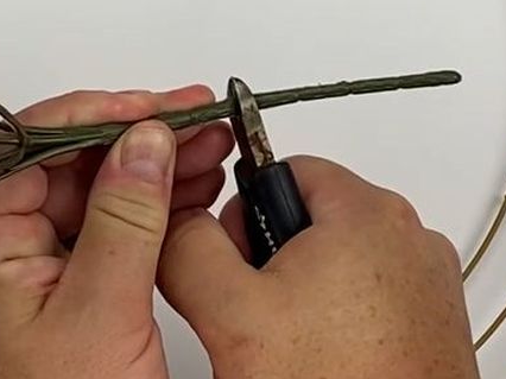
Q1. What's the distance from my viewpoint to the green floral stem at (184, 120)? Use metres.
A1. 0.568 metres

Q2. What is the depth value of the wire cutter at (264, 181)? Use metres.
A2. 0.564 metres

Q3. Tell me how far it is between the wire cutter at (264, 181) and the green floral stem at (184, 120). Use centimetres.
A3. 3.3 centimetres

